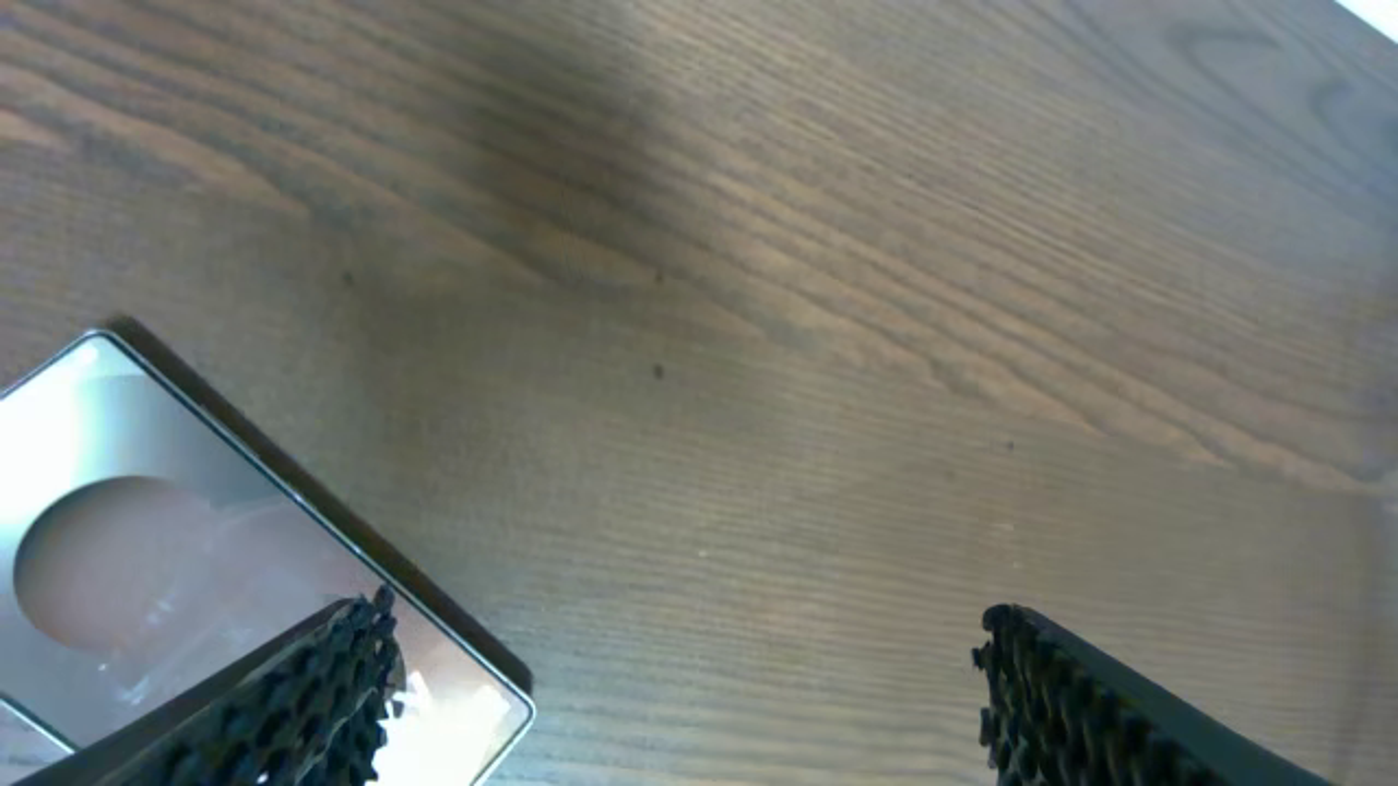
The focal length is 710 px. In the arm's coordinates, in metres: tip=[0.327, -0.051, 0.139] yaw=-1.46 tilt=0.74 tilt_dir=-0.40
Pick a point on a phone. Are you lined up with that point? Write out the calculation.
Phone: at (171, 555)
Going straight down, the gripper lands at: (513, 571)
Gap right in the image ≈ -0.091 m
Gap up in the image ≈ 0.006 m
Image right, in the arm's axes = (cos(yaw), sin(yaw)) = (cos(-1.46), sin(-1.46)) = (0.111, -0.994)
Image up, in the arm's axes = (-sin(yaw), cos(yaw)) = (0.994, 0.111)
Move = gap right · image right + gap up · image up = -0.091 · (0.111, -0.994) + 0.006 · (0.994, 0.111) = (-0.004, 0.091) m
Target = tip + move = (0.327, -0.051) + (-0.004, 0.091) = (0.323, 0.040) m
Distance to move = √((-0.004)² + 0.091²) = 0.091 m
Lined up (within 0.02 m)? 0.091 ≥ 0.02, so no
